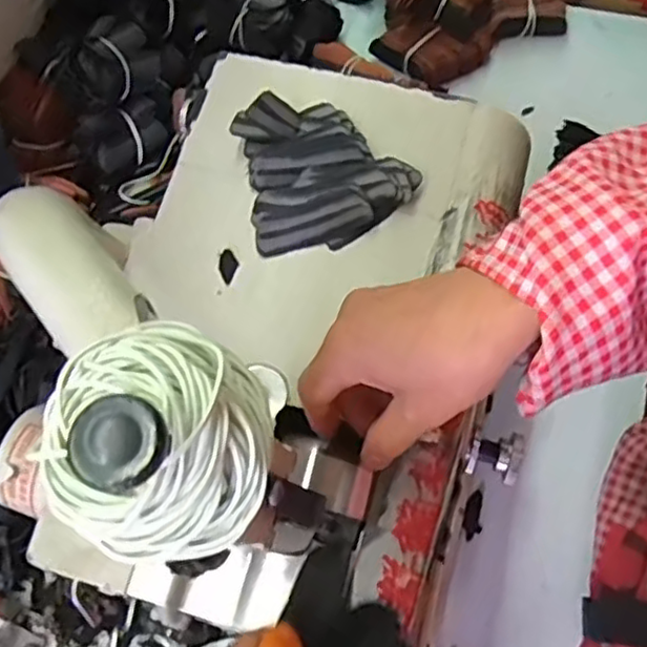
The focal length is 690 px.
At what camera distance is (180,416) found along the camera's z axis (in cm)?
18.9

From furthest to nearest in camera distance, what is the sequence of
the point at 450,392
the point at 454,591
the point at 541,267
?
the point at 454,591 > the point at 450,392 > the point at 541,267

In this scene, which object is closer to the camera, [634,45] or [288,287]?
[288,287]

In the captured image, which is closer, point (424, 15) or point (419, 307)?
point (419, 307)

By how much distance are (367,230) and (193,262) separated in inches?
4.25

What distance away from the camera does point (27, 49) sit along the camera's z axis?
55.9 centimetres

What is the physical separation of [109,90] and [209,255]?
0.20 metres

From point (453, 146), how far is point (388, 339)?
186 mm

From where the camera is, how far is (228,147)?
1.447ft

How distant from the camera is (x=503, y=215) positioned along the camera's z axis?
1.403ft

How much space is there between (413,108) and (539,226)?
19.5 cm

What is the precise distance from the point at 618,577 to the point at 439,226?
0.24 m

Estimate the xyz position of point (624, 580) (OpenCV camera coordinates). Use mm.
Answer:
(181, 154, 413)

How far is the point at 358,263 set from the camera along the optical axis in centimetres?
41.7

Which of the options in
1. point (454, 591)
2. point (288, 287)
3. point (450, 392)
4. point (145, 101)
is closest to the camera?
point (450, 392)

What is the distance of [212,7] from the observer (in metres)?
0.56

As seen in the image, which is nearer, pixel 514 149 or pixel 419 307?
pixel 419 307

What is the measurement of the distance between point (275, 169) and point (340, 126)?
5.0 centimetres

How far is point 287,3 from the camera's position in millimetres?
561

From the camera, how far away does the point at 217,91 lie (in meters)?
0.46

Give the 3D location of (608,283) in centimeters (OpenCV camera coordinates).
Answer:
(11.4, -1.6, 27.1)

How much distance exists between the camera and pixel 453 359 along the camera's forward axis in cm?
29.8

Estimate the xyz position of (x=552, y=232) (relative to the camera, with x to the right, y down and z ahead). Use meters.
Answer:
(0.093, -0.037, 0.278)
